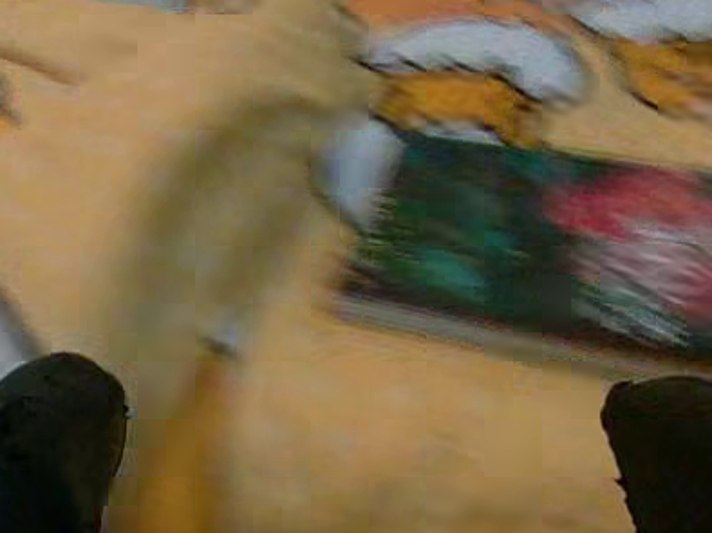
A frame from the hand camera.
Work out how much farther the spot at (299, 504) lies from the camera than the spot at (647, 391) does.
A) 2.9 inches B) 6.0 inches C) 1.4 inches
B
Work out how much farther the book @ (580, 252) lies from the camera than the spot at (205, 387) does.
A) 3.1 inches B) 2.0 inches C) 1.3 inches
A
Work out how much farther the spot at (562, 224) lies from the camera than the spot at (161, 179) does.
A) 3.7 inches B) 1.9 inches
B
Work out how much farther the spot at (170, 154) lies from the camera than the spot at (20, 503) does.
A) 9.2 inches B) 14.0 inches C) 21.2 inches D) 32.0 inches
A
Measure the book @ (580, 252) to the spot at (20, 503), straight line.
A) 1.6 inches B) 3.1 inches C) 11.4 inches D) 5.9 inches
C
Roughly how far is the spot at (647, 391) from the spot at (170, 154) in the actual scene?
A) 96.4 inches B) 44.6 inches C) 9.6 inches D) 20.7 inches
C
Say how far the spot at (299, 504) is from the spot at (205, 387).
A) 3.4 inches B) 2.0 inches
B
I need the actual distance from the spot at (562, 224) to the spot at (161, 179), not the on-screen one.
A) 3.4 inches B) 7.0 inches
B
